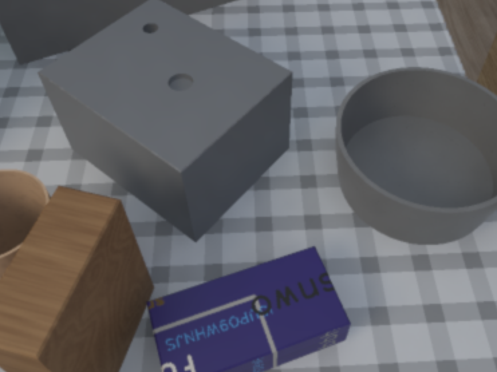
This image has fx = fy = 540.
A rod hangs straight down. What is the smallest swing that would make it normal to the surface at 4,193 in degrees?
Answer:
89
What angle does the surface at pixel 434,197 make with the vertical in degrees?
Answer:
90
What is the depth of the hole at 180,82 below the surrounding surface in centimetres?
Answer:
0.3
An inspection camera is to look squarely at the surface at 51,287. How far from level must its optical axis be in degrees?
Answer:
90
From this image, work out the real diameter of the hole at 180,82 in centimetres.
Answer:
1.2
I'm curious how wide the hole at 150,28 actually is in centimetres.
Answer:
0.8
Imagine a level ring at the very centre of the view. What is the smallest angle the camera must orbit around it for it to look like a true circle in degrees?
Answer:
35
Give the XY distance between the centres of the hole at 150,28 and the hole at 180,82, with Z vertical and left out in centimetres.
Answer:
4.3
